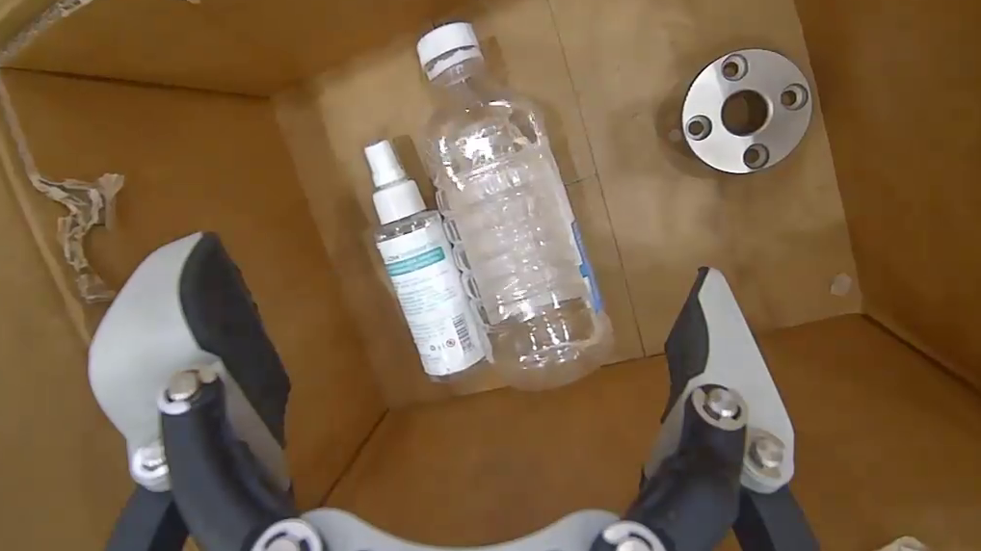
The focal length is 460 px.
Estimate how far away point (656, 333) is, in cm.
24.9
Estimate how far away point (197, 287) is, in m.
0.096
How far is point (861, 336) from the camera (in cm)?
20.5
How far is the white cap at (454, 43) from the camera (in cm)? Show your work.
True span ≈ 2.9 cm
Edges: (419, 60), (476, 34)
Span in pixels = sqrt((476 - 419)^2 + (60 - 34)^2) = 63 px
Distance from the camera = focal length * true span / span in pixels = 460 * 2.9 / 63 = 21.2 cm
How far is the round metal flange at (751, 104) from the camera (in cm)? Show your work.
True span ≈ 5.9 cm
Edges: (699, 158), (793, 63)
Span in pixels = sqrt((793 - 699)^2 + (158 - 63)^2) = 134 px
Distance from the camera = focal length * true span / span in pixels = 460 * 5.9 / 134 = 20.3 cm
